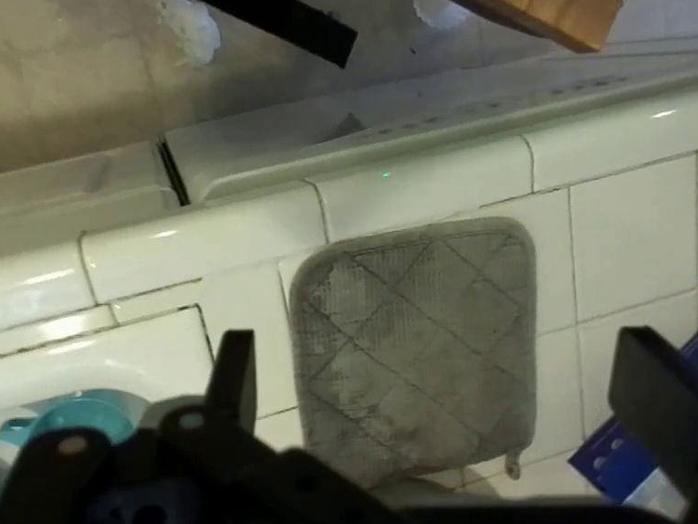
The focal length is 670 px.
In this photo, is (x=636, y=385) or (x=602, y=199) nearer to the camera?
(x=636, y=385)

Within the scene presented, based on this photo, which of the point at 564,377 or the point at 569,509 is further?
the point at 564,377

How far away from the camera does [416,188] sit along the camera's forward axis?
0.469m

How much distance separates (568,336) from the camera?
52.9cm

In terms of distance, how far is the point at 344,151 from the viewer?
52.0cm

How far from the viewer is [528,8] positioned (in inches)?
20.71

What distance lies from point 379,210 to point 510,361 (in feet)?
0.530

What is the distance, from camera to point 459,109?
63.7cm

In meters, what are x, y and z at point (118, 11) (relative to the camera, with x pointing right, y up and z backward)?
(-0.419, 0.454, -1.198)

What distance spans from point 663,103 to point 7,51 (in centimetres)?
109.5

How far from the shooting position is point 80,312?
42.6 cm

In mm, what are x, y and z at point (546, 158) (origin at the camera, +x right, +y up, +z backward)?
(140, 74, -488)

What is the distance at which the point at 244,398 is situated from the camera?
13.3 cm

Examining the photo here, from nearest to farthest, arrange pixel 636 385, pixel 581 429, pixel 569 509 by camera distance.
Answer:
pixel 569 509, pixel 636 385, pixel 581 429

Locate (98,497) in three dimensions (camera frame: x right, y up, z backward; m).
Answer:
(-0.038, -0.036, -0.100)

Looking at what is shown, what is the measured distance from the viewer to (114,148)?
4.013ft

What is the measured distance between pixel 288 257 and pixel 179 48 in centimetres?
92.3

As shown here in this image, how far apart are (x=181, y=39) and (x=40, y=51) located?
9.85 inches

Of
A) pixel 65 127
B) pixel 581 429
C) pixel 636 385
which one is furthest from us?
pixel 65 127

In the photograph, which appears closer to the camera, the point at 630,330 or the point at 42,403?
the point at 630,330

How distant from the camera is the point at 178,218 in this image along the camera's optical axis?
436 millimetres

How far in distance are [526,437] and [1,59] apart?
110.4cm

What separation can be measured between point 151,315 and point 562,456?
35.1cm
